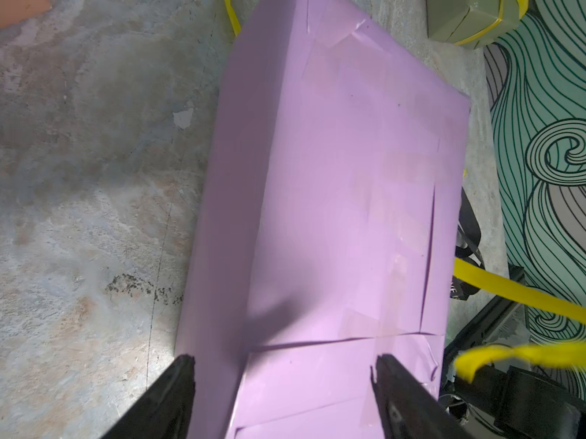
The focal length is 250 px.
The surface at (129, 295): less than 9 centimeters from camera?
nope

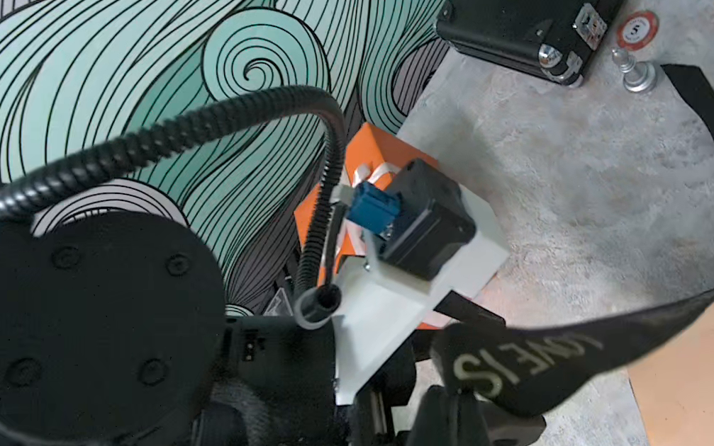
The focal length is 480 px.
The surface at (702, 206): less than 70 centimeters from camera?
yep

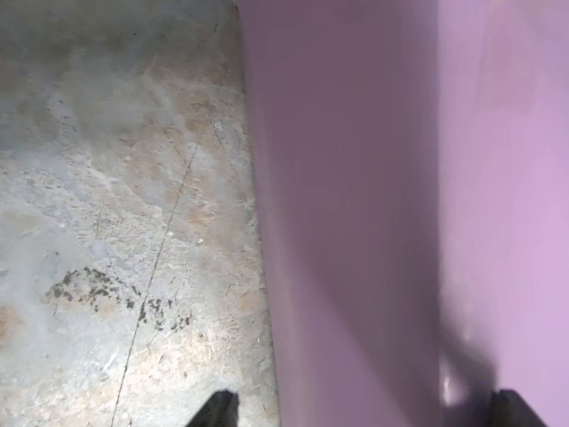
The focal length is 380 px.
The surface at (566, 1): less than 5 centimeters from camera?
nope

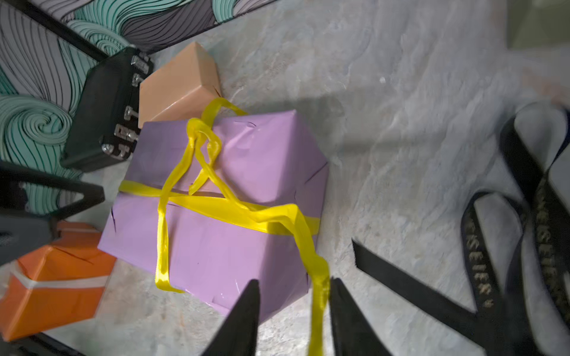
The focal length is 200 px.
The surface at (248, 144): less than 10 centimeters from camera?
nope

